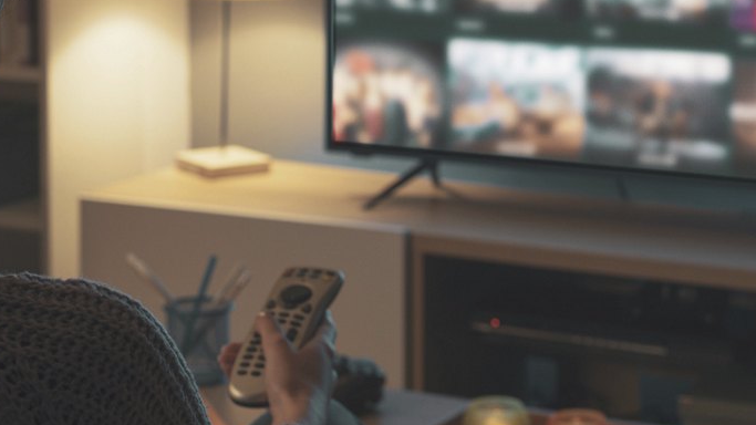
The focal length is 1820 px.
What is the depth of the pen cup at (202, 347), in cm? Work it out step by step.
Edges: (202, 297), (202, 388)
Real span ≈ 12.3 cm
Apparent span = 388 − 297 = 91 px
Distance from the camera = focal length × real span / apparent span = 1820 × 12.3 / 91 = 246.0 cm
